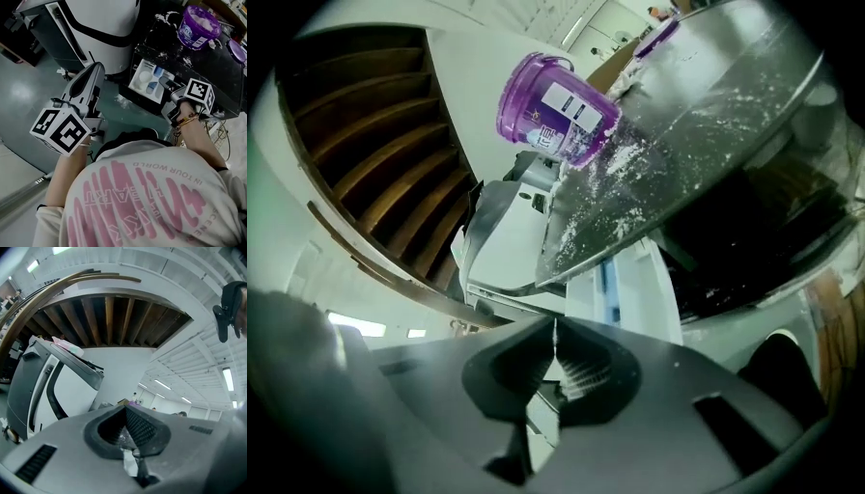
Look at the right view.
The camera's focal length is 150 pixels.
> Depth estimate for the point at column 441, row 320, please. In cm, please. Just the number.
311.7
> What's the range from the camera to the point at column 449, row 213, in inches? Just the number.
50.9
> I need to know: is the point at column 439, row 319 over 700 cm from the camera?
No
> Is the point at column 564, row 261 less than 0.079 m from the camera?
No
